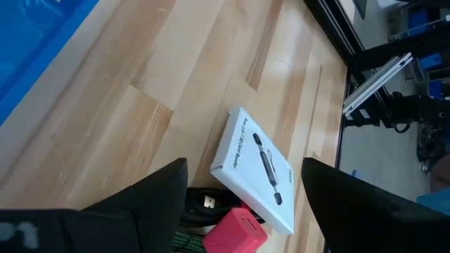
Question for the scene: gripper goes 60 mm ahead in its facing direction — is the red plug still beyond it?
No.
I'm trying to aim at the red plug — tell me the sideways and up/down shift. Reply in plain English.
The alignment correction needed for the red plug in the gripper's frame is 1 mm left and 81 mm down.
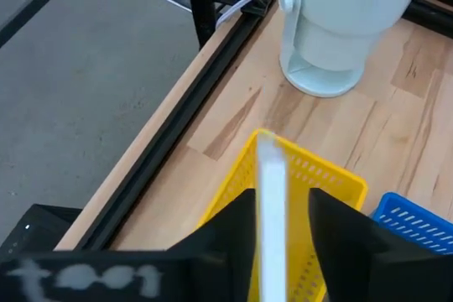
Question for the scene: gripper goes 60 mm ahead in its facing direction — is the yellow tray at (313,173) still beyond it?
Yes.
